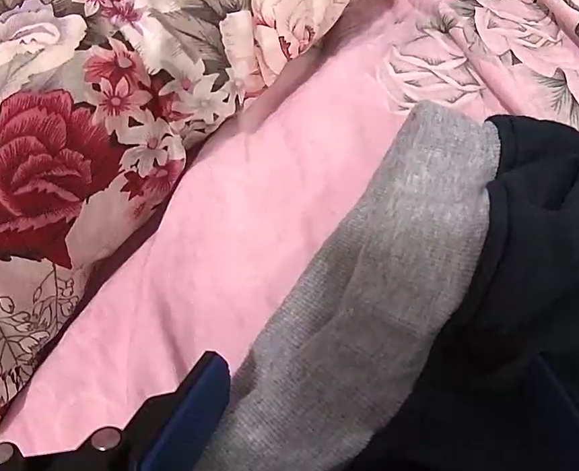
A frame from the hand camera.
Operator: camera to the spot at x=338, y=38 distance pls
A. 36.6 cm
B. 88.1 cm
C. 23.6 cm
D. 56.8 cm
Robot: C
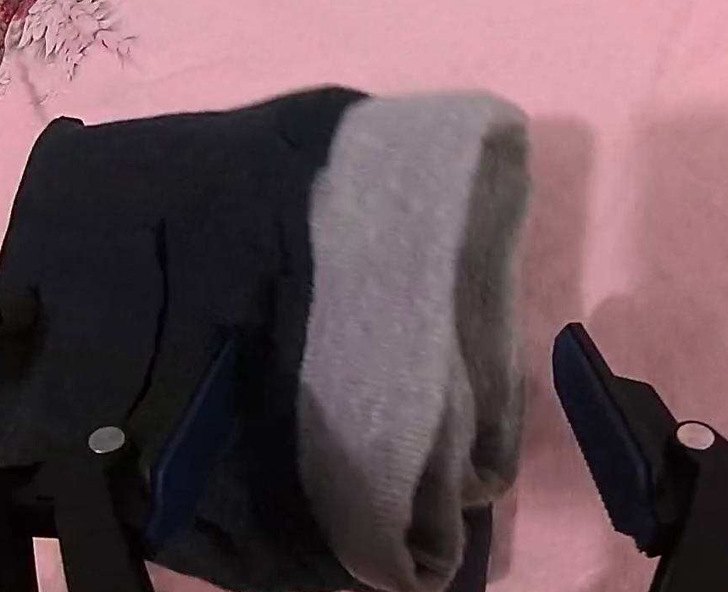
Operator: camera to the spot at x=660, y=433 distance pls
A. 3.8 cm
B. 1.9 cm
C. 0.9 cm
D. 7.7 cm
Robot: D
